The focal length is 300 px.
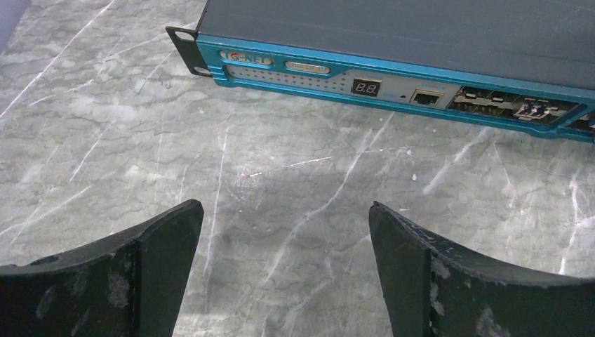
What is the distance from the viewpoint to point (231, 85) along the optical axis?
0.203m

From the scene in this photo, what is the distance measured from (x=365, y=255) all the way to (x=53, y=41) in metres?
0.275

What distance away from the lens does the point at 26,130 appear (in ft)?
0.668

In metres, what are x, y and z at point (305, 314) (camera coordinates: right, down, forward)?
(0.005, 0.075, 0.157)

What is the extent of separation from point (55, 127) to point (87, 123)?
23mm

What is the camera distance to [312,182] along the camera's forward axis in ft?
0.593

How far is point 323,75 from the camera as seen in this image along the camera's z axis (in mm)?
175

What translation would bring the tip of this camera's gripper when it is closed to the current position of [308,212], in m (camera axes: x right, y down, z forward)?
(0.013, 0.007, 0.026)

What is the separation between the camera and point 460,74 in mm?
154

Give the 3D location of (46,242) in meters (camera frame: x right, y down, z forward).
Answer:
(-0.147, 0.043, 0.177)

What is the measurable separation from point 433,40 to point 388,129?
0.181ft

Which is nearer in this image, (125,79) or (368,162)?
(368,162)

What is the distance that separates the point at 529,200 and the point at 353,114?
0.113 metres

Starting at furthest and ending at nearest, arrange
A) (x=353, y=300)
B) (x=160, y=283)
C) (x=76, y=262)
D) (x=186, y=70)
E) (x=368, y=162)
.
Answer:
(x=186, y=70)
(x=368, y=162)
(x=353, y=300)
(x=160, y=283)
(x=76, y=262)

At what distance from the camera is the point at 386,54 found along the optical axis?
0.525 ft

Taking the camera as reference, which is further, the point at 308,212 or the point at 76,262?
the point at 308,212

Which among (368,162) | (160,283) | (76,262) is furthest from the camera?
(368,162)

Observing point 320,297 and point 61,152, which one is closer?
point 320,297

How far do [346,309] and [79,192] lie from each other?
6.83 inches

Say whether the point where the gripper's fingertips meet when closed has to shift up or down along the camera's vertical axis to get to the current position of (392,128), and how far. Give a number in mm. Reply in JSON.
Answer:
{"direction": "up", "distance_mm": 44}

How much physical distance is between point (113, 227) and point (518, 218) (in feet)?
0.763

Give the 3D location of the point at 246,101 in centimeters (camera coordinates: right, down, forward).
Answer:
(-3.3, -4.6, 20.3)

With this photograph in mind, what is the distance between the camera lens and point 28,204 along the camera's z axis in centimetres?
18.5

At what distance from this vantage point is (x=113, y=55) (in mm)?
223

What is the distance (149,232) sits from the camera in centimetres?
9.7

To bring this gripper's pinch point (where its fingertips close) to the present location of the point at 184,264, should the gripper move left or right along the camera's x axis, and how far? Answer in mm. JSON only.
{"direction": "left", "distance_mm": 40}

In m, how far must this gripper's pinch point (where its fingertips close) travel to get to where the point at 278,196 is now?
0.030
